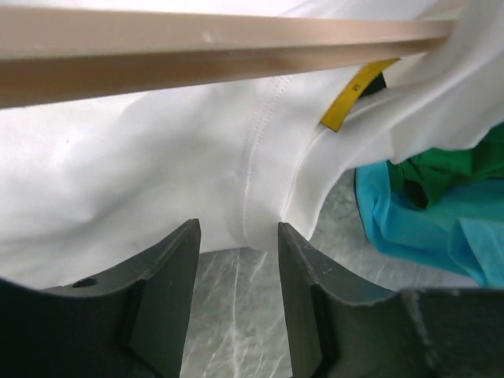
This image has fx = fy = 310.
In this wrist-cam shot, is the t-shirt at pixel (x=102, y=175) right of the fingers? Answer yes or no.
No.
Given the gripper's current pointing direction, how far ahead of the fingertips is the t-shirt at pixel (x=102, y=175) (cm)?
3.9 centimeters.
